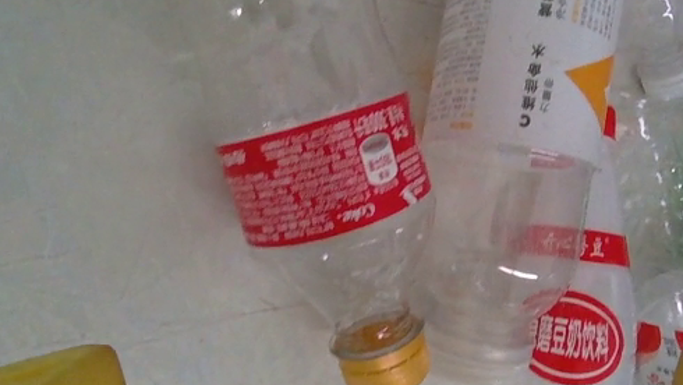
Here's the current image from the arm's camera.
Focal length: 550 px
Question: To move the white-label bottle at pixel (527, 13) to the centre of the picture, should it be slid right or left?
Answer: left

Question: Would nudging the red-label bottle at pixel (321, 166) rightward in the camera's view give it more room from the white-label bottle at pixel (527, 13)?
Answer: no

